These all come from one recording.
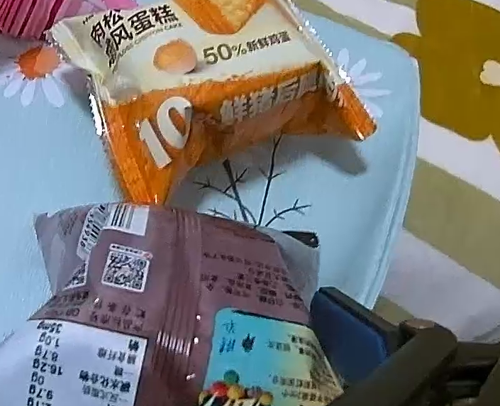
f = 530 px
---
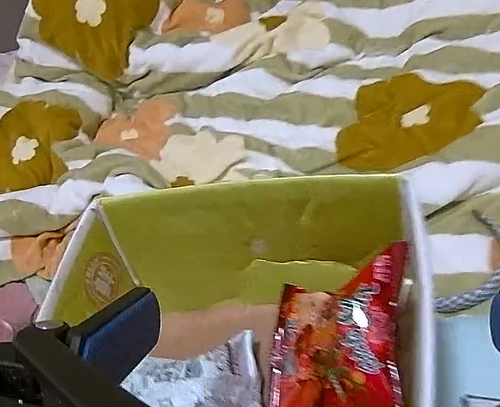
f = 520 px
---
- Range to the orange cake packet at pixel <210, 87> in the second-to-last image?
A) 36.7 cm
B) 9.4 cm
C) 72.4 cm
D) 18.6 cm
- D
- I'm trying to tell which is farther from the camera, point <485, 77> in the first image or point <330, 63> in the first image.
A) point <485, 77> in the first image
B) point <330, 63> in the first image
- A
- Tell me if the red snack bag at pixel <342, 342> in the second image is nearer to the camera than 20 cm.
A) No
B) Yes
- A
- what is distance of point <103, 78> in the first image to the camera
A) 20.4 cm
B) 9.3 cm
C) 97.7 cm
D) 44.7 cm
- A
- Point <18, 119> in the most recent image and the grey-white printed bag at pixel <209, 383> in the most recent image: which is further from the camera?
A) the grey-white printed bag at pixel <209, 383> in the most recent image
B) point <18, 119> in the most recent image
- B
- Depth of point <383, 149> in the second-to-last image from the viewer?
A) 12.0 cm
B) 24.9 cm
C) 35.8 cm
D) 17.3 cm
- B
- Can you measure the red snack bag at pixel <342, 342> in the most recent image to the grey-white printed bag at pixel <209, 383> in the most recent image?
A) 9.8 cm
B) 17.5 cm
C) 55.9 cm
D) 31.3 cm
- A
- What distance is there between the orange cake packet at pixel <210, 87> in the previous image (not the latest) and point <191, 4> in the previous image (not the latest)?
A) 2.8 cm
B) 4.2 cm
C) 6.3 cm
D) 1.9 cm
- B
